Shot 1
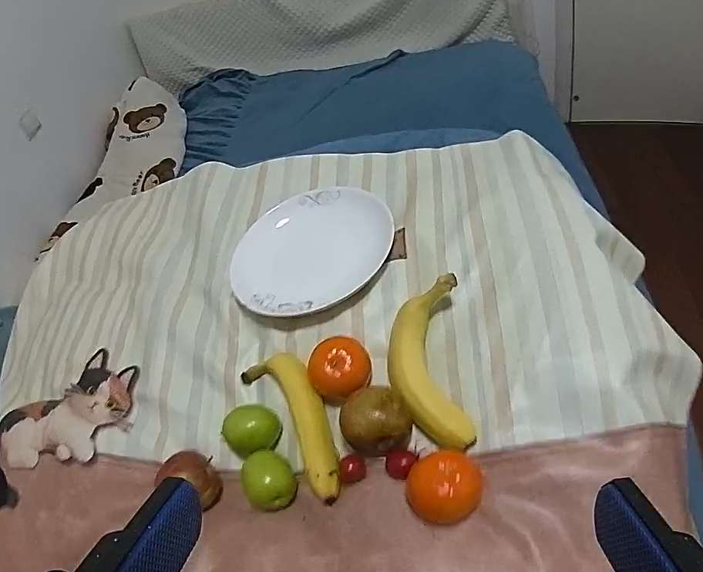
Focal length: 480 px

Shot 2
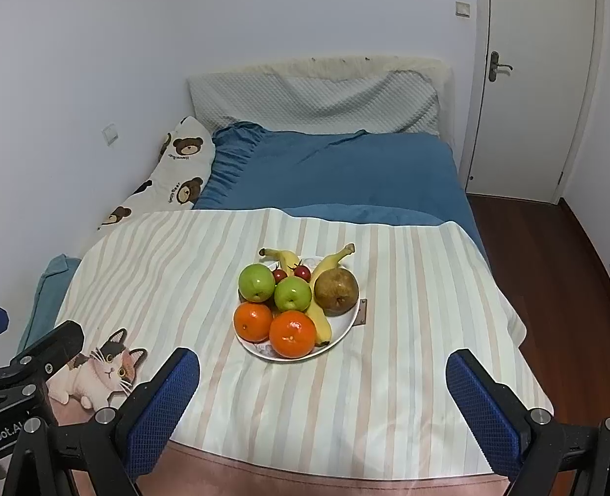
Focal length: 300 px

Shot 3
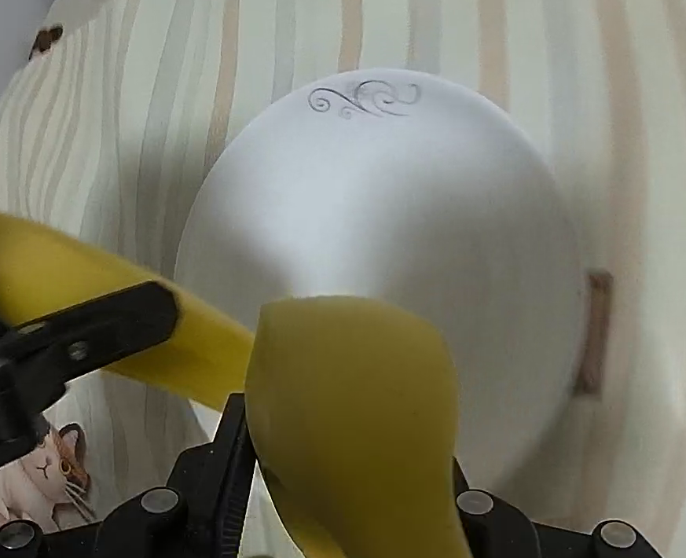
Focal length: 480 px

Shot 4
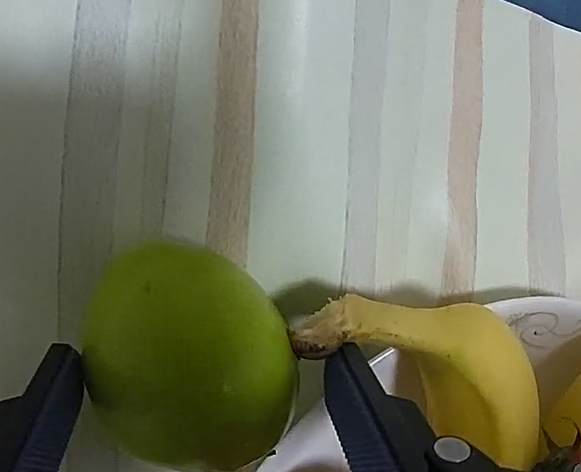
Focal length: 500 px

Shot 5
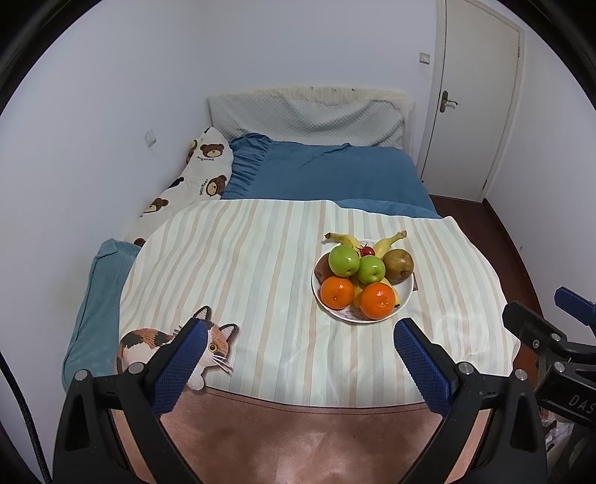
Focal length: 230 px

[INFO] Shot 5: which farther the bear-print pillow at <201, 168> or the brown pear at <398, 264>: the bear-print pillow
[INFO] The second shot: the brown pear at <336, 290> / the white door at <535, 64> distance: 1.80 m
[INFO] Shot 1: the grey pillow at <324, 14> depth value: 1.56 m
